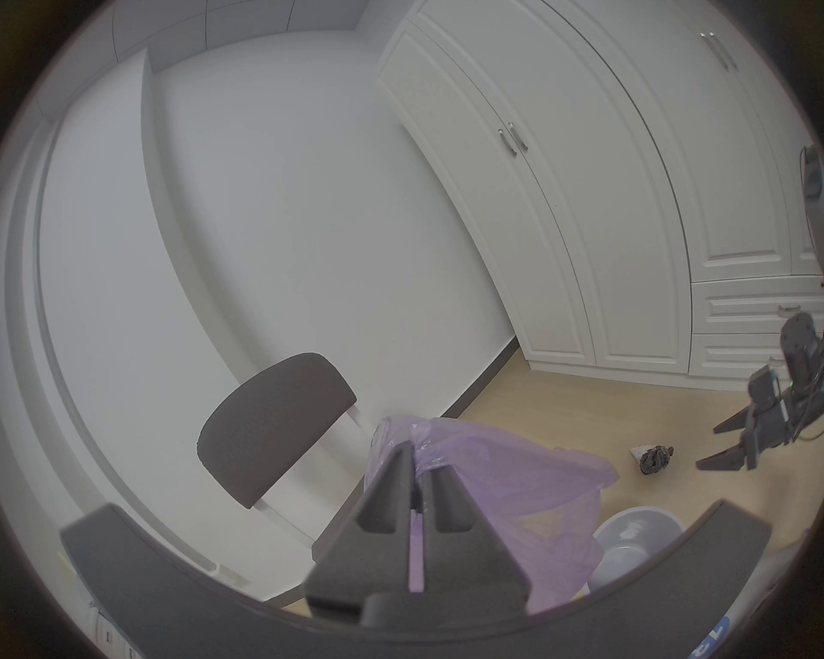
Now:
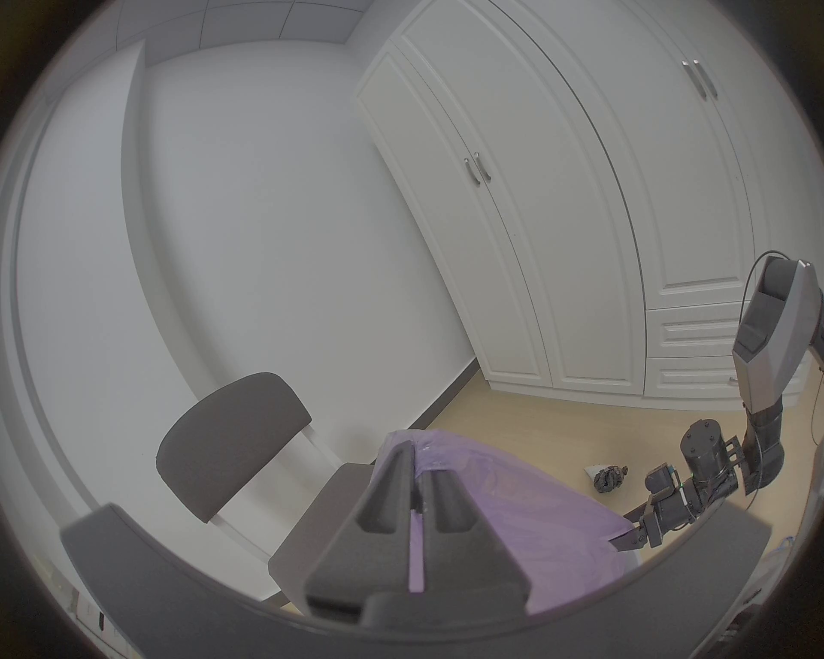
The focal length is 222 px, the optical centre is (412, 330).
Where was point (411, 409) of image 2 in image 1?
[450, 392]
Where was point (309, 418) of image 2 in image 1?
[354, 398]
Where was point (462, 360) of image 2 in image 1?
[502, 340]
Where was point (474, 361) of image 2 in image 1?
[513, 340]
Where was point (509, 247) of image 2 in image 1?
[550, 219]
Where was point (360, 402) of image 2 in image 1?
[401, 383]
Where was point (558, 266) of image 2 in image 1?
[602, 237]
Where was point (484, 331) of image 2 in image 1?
[525, 308]
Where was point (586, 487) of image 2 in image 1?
[631, 468]
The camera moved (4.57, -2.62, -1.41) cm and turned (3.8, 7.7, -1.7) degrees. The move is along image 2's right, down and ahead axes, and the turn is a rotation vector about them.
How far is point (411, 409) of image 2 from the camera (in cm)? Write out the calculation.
In image 1: (450, 392)
Lens distortion: small
Corrected for the turn = (450, 392) rotated by (-3.8, -7.7, 1.7) degrees = (418, 408)
Disparity in x = 418 − 411 = 7 px, too small to triangulate
Depth by eye ≈ 117.3 cm
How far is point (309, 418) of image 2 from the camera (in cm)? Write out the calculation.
In image 1: (354, 398)
Lens distortion: too large to triangulate
Depth by eye ≈ 55.9 cm
